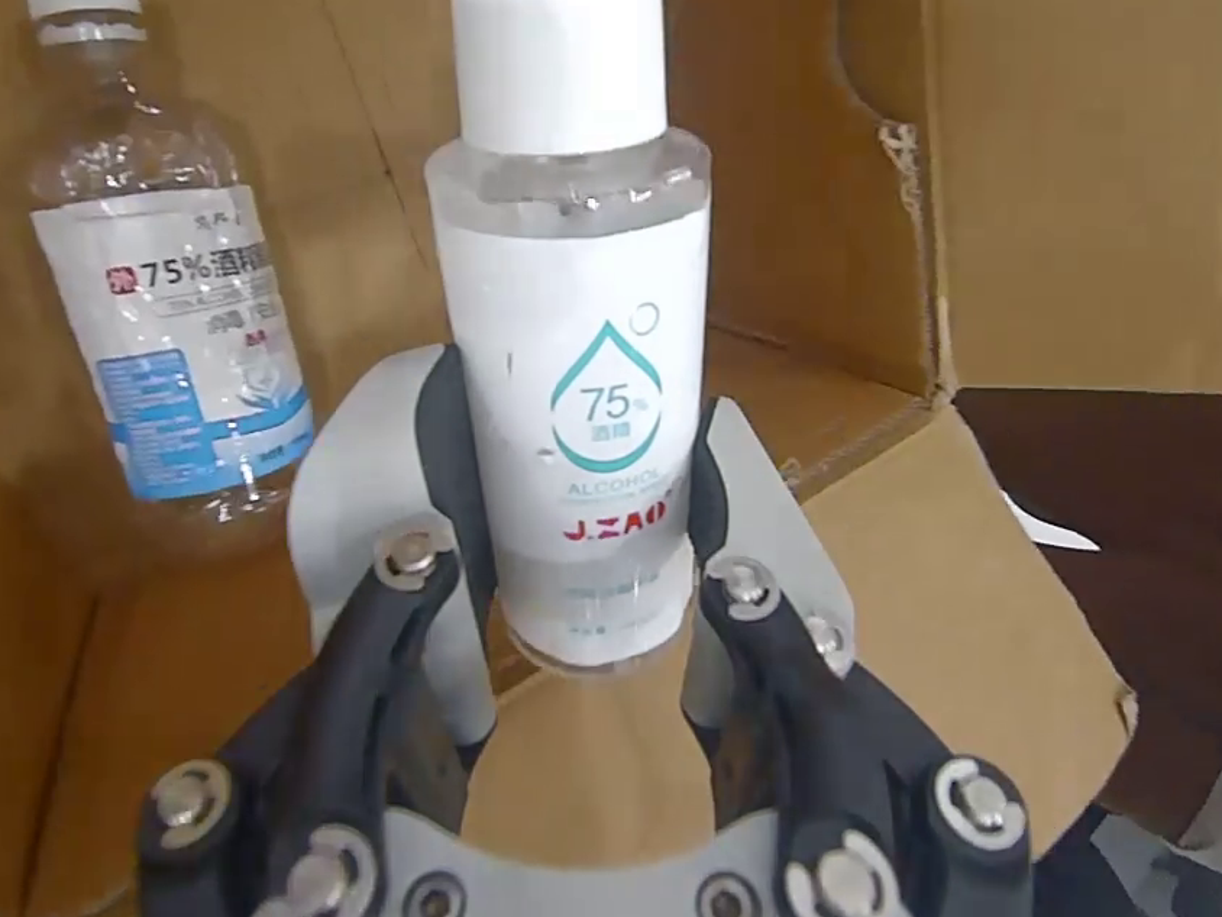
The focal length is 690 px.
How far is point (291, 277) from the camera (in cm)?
27.5
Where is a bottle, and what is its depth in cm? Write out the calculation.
Position in the image: (572, 206)
Endpoints: (429, 183), (698, 142)
Apparent size = sqrt((698 - 429)^2 + (183 - 142)^2) = 272 px
Physical size ≈ 3.8 cm
Distance = focal length * physical size / apparent size = 690 * 3.8 / 272 = 9.6 cm
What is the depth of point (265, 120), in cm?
25.4
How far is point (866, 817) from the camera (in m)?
0.066
